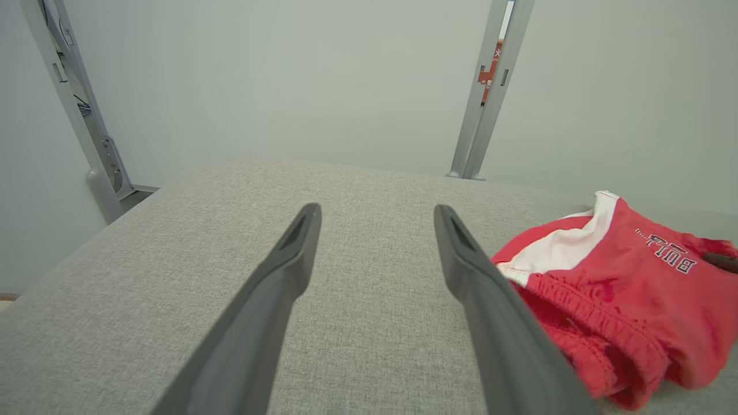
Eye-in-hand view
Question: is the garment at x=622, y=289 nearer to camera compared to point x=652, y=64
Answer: yes

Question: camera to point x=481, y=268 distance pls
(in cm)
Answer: 7.6 cm

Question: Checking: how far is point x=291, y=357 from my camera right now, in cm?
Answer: 18.5 cm

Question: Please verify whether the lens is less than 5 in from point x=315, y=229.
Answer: yes

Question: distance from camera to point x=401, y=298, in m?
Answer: 0.228 m

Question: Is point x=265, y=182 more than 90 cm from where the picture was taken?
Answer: no

